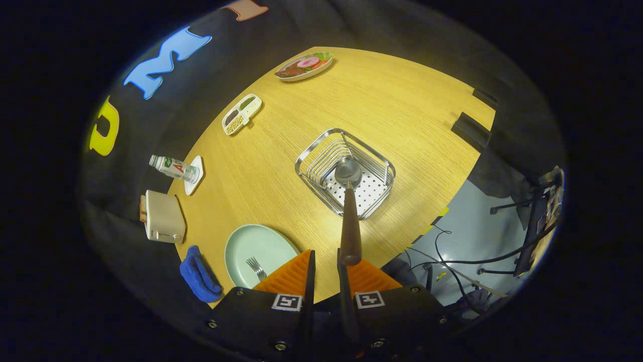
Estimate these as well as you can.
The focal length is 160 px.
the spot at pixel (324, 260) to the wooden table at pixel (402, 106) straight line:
370 millimetres
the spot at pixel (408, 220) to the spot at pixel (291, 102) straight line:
429 millimetres
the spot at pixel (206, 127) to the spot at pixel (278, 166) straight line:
547 millimetres
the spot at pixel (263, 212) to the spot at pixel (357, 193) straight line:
185 millimetres
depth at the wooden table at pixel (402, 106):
282 millimetres
